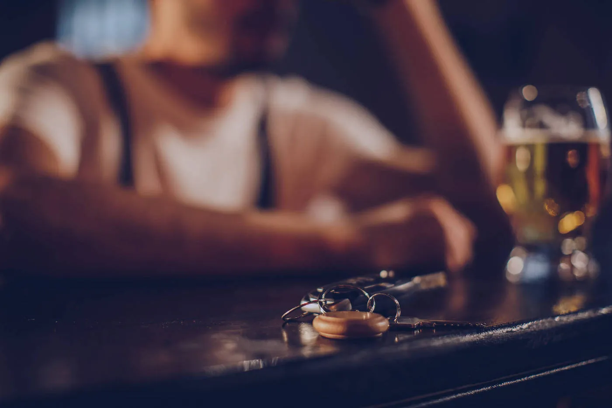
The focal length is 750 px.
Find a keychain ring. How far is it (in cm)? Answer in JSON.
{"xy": [332, 289], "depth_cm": 36.4}
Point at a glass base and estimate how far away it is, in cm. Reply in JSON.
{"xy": [549, 264], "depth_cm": 50.6}
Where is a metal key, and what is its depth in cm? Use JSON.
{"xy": [429, 323], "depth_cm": 35.1}
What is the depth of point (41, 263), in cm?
48.0
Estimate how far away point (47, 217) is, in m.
0.48
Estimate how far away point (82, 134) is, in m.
0.75
